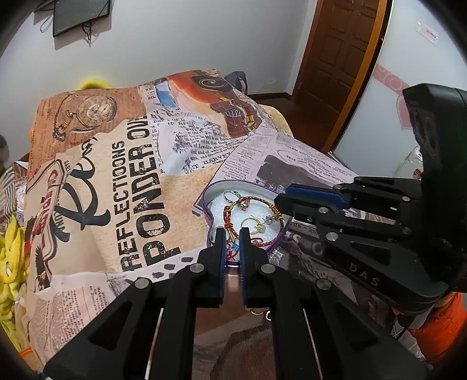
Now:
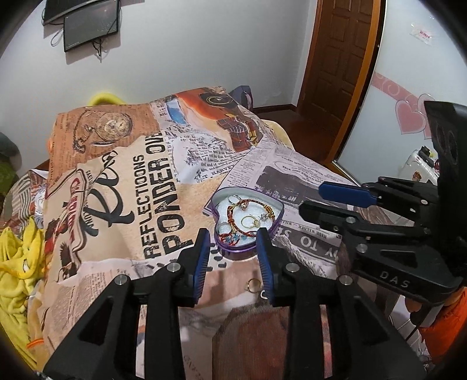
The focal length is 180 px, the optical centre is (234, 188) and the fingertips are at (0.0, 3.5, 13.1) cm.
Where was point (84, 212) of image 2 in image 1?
[55, 212]
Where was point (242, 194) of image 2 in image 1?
[240, 190]
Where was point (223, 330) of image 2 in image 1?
[223, 361]
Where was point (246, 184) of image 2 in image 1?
[244, 176]
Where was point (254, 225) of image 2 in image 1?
[258, 230]
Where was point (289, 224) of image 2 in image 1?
[298, 226]
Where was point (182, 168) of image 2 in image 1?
[168, 156]
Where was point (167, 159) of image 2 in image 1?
[151, 145]
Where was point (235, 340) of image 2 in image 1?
[238, 372]
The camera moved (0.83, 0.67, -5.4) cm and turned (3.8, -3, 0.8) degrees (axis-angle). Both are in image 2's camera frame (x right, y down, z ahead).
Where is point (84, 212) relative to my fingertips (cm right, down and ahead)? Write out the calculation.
Match in image 1: (55, 212)
Lens distortion: too large to triangulate
Estimated depth ≈ 21.1 cm
Right of the camera ≈ -24.0 cm
Down from the camera ≈ 3.8 cm
From the fingertips = (right, down, depth) - fingertips = (-24.0, 3.8, 21.1) - (0.0, 3.5, 13.1) = (-24.0, 0.3, 8.0) cm
Would the fingertips close on that exact spot? no
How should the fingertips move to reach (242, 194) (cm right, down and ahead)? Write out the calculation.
Match in image 1: (240, 190)
Lens distortion: small
With the camera's turn undone = (240, 190) rotated by (-3.8, 3, -0.8) degrees = (250, 202)
Shift in x = 250 - 242 = 8 px, too small to triangulate
Estimated depth ≈ 26.0 cm
Right of the camera = (x - centre x) * depth / focal length = (242 - 234) * 26.0 / 180 = 1.2 cm
Down from the camera = (y - centre y) * depth / focal length = (194 - 188) * 26.0 / 180 = 0.9 cm
From the fingertips = (right, down, depth) - fingertips = (1.2, 0.9, 26.0) - (0.0, 3.5, 13.1) = (1.2, -2.6, 12.9) cm
Would the fingertips close on that exact spot? no
